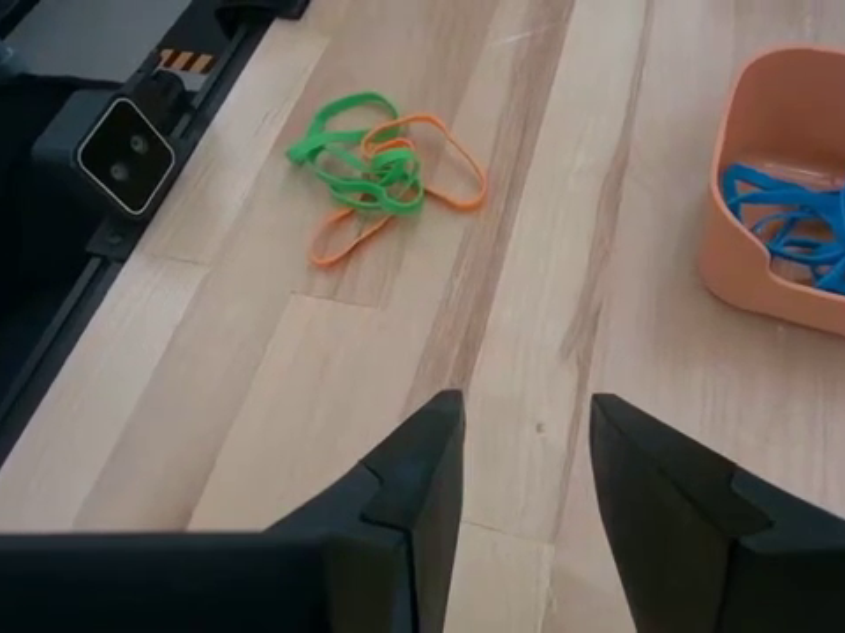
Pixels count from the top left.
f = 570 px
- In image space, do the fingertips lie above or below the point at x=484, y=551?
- The fingertips appear above the point at x=484, y=551 in the image.
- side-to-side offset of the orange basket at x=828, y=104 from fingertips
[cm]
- About 14.1cm right.
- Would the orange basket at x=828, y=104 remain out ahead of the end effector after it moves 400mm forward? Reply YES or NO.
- NO.
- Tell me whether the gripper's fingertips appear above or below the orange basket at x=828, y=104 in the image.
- In the image, the gripper's fingertips are below the orange basket at x=828, y=104.
